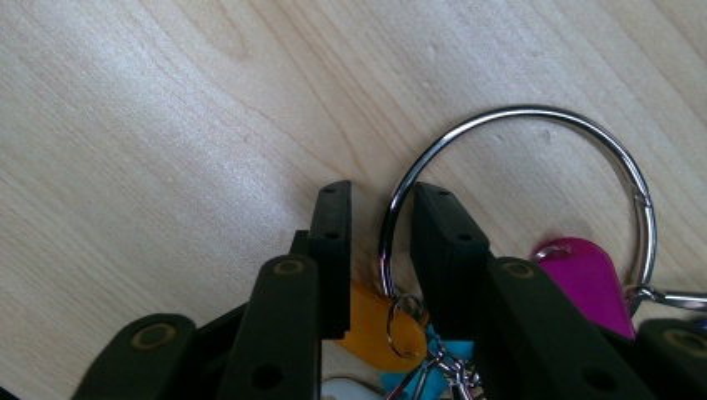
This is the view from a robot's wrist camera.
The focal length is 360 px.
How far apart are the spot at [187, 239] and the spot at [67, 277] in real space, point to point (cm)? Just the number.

4.0

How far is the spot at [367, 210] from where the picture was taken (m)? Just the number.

0.109

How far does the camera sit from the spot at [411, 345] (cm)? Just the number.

9.4

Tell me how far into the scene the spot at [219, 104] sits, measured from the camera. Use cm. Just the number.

10.0

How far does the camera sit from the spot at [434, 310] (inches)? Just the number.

3.1

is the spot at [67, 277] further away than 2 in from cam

Yep.

